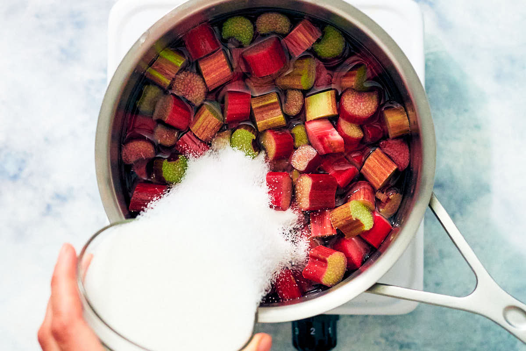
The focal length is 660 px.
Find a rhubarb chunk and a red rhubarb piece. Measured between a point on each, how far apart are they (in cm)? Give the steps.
Rhubarb chunk: at (351, 218), depth ≈ 41.1 cm
Red rhubarb piece: at (265, 57), depth ≈ 41.4 cm
Gap across the image ≈ 11.4 cm
Depth gap = 41.4 - 41.1 = 0.3 cm
Straight-line distance = sqrt(gap across the image^2 + depth gap^2) = sqrt(11.4^2 + 0.3^2) = 11.4 cm
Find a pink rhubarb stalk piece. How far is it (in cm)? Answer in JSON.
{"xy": [324, 137], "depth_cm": 41.9}
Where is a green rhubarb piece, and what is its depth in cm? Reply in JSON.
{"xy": [329, 44], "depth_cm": 41.1}
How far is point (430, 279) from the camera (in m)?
0.461
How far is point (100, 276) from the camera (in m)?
0.333
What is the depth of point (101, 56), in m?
0.471
